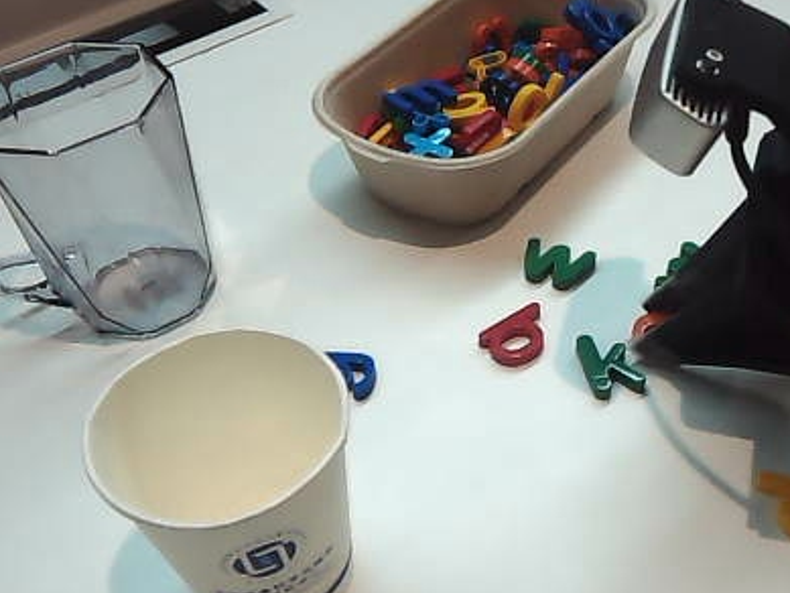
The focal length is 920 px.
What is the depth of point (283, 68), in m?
0.553
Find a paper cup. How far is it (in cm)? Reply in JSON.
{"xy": [214, 441], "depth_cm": 30.4}
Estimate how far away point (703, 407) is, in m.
0.358
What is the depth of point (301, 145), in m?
0.498
